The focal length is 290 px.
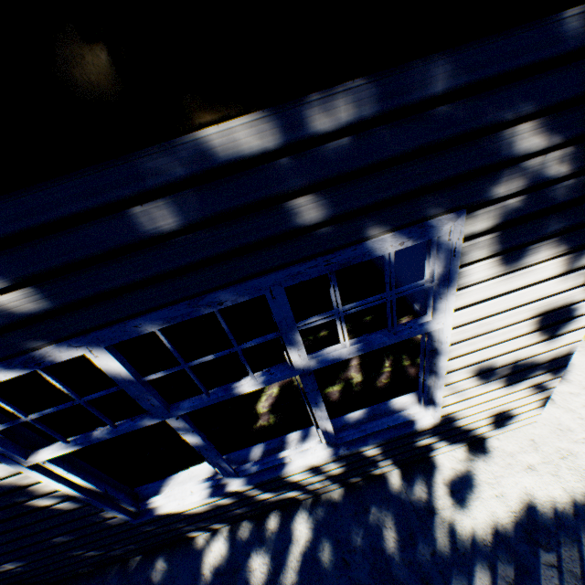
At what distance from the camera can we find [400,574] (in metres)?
2.54

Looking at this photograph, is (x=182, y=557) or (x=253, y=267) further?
(x=182, y=557)

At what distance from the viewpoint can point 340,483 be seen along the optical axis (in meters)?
3.07

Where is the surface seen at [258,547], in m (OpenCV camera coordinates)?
(-0.34, 2.55, 2.92)

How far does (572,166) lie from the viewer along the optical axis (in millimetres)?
1372

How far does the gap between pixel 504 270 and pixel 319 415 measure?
1596 millimetres

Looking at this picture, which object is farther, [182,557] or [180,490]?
[182,557]

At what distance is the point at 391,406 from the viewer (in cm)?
283

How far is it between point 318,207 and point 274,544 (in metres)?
3.33

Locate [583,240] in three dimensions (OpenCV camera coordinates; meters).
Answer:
(1.67, -0.30, 1.67)

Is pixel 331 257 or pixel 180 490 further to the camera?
pixel 180 490

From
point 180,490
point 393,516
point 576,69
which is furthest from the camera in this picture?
point 393,516

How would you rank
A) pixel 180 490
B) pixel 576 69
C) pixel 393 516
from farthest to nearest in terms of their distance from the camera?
pixel 393 516
pixel 180 490
pixel 576 69

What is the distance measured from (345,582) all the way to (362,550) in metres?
0.28

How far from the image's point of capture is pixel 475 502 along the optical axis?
2.77m

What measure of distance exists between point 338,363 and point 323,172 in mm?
3570

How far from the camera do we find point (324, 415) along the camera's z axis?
2293 millimetres

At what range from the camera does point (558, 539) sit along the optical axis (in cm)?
246

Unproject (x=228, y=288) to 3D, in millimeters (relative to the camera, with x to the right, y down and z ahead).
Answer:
(-302, -19, 1372)

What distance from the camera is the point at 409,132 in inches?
44.6

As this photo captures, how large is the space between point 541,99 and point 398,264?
383 cm

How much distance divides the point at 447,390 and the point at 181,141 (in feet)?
8.22

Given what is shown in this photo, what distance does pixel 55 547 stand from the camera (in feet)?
8.56
